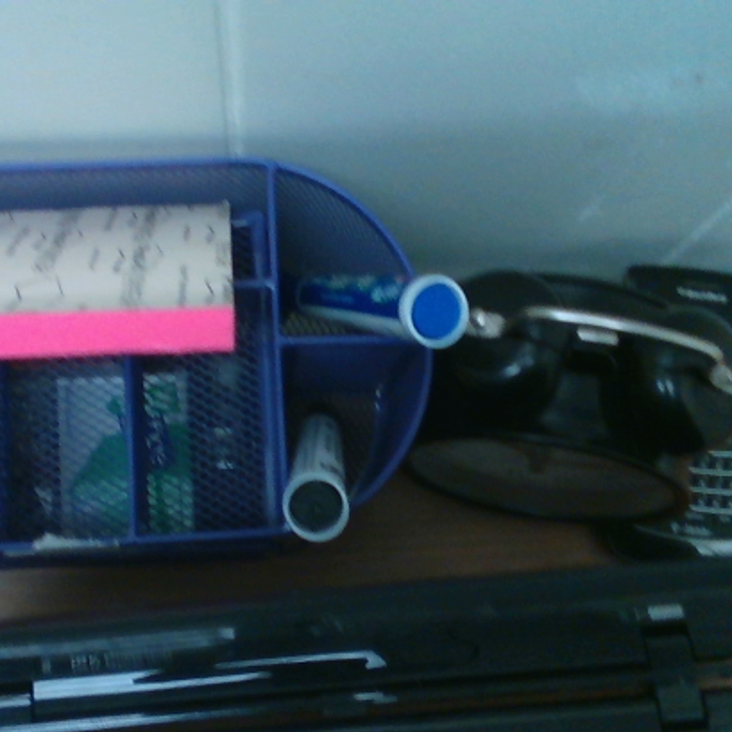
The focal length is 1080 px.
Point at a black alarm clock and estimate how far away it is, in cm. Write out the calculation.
Pixel: (578, 392)
Opposite edges: (436, 365), (726, 439)
Apparent span = sqrt((726 - 436)^2 + (439 - 365)^2) = 299 px
Actual span ≈ 8.4 cm
Distance from the camera = focal length * actual span / apparent span = 1080 * 8.4 / 299 = 30.3 cm
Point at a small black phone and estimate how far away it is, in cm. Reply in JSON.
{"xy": [725, 518], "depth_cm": 38.1}
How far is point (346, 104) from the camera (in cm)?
30.4
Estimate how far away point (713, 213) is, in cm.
38.5
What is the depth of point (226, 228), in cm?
32.2
